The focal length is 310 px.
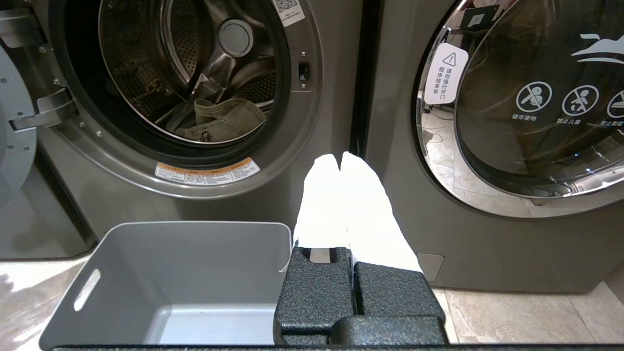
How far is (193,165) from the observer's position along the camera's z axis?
0.733 meters

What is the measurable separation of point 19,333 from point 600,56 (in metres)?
1.358

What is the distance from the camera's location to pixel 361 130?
26.31 inches

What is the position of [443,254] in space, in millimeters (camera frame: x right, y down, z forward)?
(330, 201, 801)

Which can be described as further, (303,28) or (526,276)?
(526,276)

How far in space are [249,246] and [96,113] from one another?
0.435 meters

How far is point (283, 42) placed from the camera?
0.592 meters

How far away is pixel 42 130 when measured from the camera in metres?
0.654

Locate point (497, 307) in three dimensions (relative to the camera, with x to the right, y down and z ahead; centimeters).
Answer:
(50.0, 36.3, 85.6)

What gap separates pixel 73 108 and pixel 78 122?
0.033m

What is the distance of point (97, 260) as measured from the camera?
59.9 centimetres

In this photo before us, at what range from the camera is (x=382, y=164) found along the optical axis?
2.198 feet

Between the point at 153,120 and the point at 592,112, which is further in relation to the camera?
the point at 153,120

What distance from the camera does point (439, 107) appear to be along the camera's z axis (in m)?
0.566

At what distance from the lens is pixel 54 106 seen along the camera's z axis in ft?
2.028

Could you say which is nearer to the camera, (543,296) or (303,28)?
(303,28)

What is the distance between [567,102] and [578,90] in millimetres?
23

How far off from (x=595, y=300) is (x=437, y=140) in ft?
2.491

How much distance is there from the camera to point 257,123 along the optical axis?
0.822 metres

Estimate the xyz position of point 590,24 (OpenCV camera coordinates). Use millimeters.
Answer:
(426, -232, 485)

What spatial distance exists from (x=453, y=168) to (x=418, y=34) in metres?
0.271
